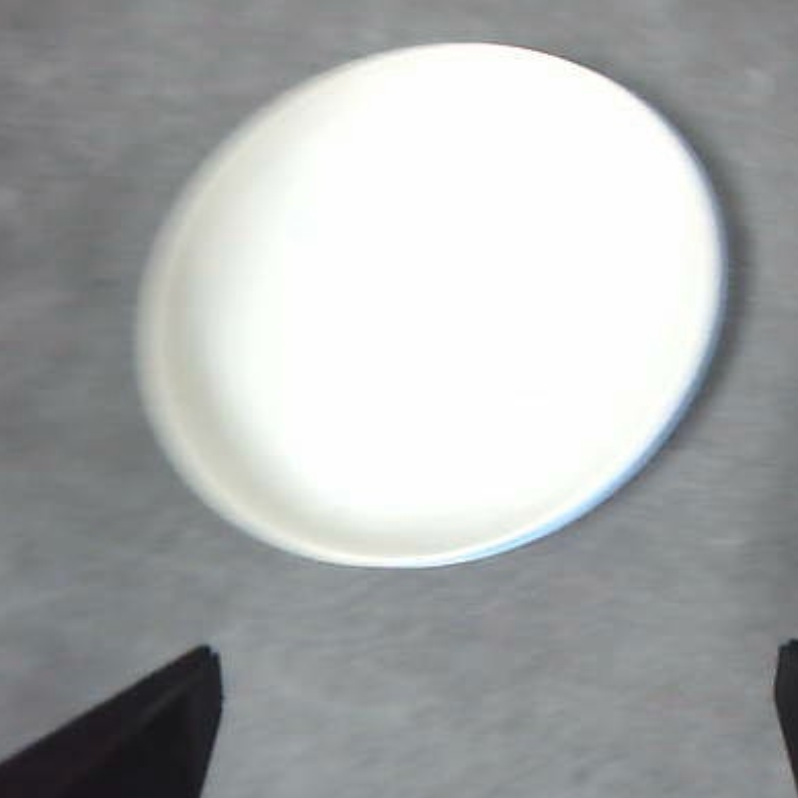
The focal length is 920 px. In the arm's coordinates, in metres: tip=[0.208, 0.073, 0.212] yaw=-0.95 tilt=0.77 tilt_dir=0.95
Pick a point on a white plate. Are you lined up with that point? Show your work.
White plate: pixel (431, 302)
Where the gripper would land if lowered vertically: (674, 740)
Error right in the picture: about -0.083 m
Error up in the picture: about 0.162 m
Picture right, in the arm's axes = (cos(yaw), sin(yaw)) = (cos(-0.95), sin(-0.95)) = (0.582, -0.813)
Picture up, in the arm's axes = (-sin(yaw), cos(yaw)) = (0.813, 0.582)
Move = error right * picture right + error up * picture up = -0.083 * (0.582, -0.813) + 0.162 * (0.813, 0.582) = (0.083, 0.162) m
Goal = tip + move = (0.208, 0.073) + (0.083, 0.162) = (0.291, 0.235) m
Distance to move = sqrt(0.083^2 + 0.162^2) = 0.182 m
Lined up (within 0.02 m)? 0.182 >= 0.02, so no
